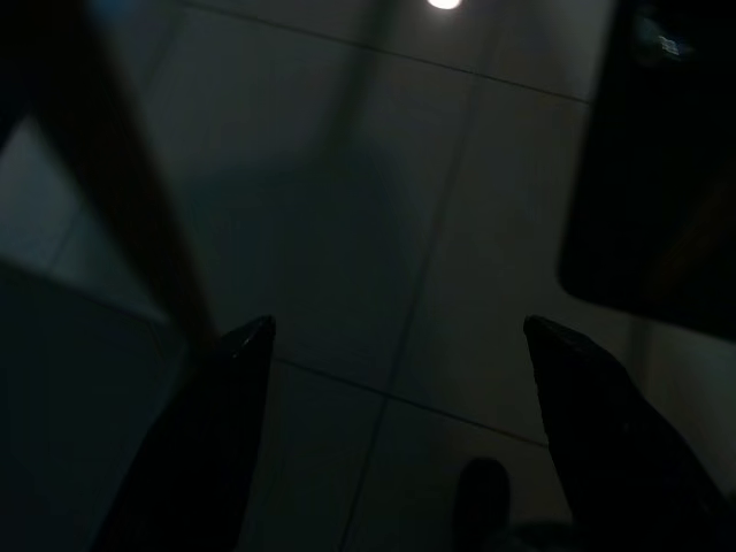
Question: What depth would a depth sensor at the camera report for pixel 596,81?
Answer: 80.2 cm.

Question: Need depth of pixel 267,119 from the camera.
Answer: 80.9 cm.

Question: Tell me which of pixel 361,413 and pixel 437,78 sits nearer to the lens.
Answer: Pixel 361,413.

